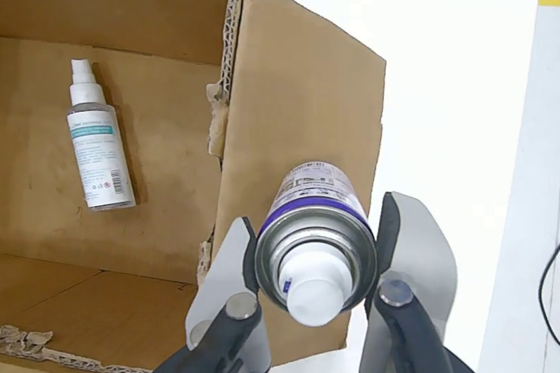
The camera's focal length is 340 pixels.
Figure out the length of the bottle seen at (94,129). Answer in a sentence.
At full length, the bottle seen at (94,129) measures close to 5.4 inches.

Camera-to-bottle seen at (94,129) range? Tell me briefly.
The bottle seen at (94,129) sits 11.9 inches from the camera.

